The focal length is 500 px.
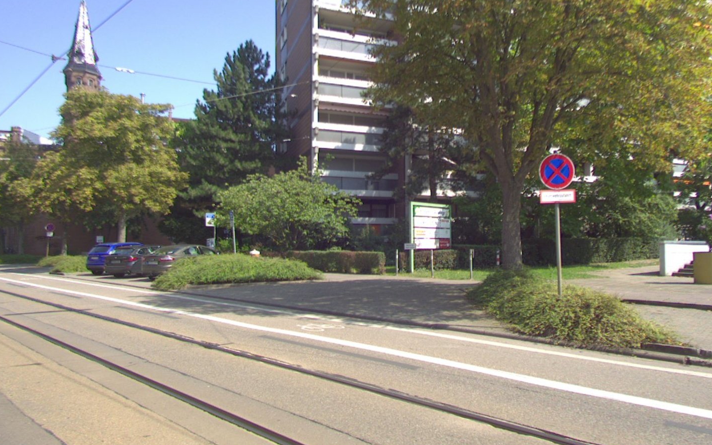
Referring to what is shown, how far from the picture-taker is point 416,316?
1121cm

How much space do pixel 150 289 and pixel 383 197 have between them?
1509cm

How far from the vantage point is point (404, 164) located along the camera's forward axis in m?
30.5

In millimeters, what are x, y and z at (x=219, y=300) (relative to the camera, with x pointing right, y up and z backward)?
(-4316, -2395, -15815)

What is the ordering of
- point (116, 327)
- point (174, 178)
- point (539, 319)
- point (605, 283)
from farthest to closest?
point (174, 178) > point (605, 283) > point (116, 327) > point (539, 319)

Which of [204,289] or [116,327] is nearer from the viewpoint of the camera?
[116,327]

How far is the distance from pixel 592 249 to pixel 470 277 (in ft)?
24.7

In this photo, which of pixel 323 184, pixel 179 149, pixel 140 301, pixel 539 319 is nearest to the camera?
pixel 539 319

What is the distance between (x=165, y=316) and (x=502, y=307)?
8.00 metres

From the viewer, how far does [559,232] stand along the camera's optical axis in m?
21.7

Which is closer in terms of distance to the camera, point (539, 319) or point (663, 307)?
point (539, 319)

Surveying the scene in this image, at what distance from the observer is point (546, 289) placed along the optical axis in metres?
9.52

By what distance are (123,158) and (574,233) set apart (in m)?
26.6

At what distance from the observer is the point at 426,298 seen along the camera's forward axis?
46.2ft

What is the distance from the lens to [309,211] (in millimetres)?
24776

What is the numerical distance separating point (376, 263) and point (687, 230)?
2490 centimetres

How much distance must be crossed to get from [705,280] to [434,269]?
975 cm

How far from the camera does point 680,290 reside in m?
14.6

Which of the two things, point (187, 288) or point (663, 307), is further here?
point (187, 288)

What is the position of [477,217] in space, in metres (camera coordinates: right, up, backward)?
(5.66, 0.22, -23.01)

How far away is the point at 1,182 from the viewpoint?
4440 centimetres

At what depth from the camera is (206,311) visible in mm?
13411

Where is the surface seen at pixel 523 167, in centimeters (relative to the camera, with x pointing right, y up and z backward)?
(421, 134, -1243)
